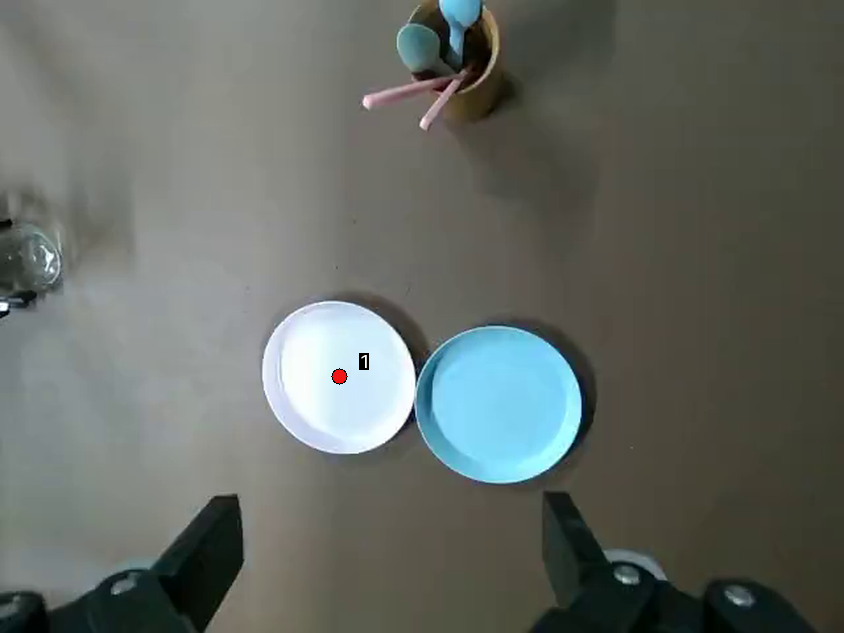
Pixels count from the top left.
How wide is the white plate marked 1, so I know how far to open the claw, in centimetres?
18.6 cm
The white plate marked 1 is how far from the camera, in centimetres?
60.4 cm
